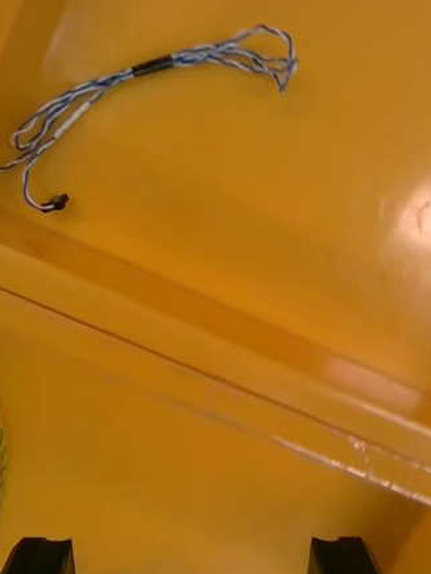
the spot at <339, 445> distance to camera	21.3 cm
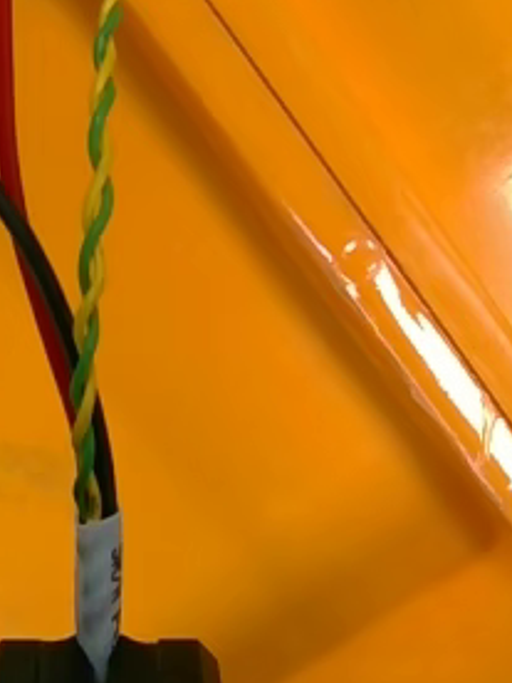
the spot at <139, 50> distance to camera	29.3 cm
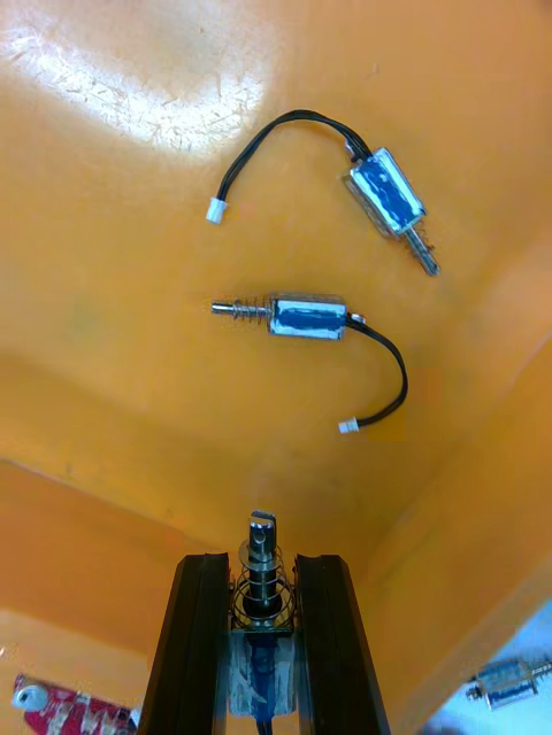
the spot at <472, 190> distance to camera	17.6 cm
